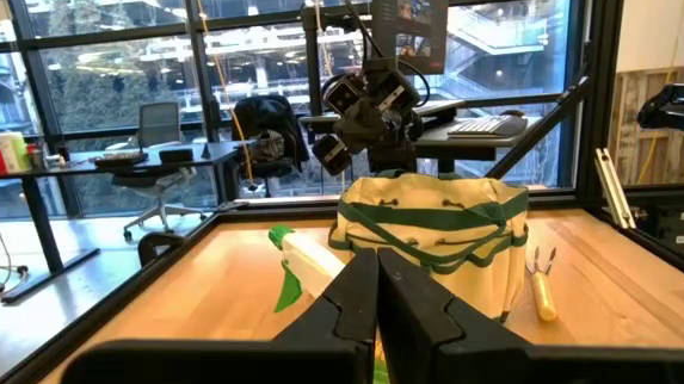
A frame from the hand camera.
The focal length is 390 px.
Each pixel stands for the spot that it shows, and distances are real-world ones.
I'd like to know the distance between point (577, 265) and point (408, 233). 0.31 m
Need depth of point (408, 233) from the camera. Close to 0.36 m.
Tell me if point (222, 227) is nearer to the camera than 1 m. Yes.
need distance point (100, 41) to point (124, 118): 0.69 m or so.
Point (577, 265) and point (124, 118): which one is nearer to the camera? It looks like point (577, 265) is nearer.
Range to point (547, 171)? The camera is 3.33 m from point (547, 171).
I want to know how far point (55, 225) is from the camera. I'd estimate 3.63 m.
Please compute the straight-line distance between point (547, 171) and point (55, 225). ~4.55 m
